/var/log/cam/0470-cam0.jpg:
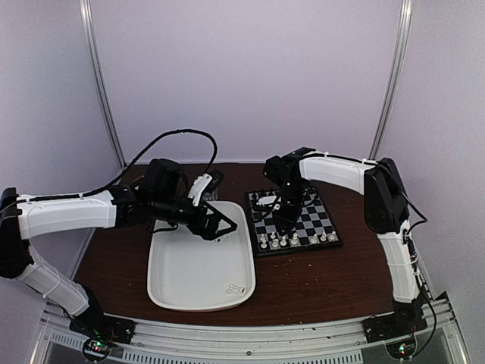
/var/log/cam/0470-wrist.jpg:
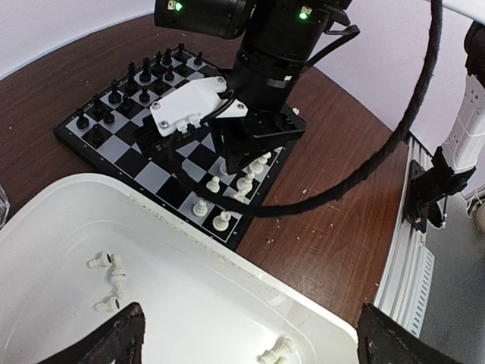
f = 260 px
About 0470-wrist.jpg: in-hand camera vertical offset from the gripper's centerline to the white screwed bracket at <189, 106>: Up: 3 inches
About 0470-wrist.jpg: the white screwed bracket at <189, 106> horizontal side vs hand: Left
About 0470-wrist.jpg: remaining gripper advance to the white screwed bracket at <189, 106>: 6 inches
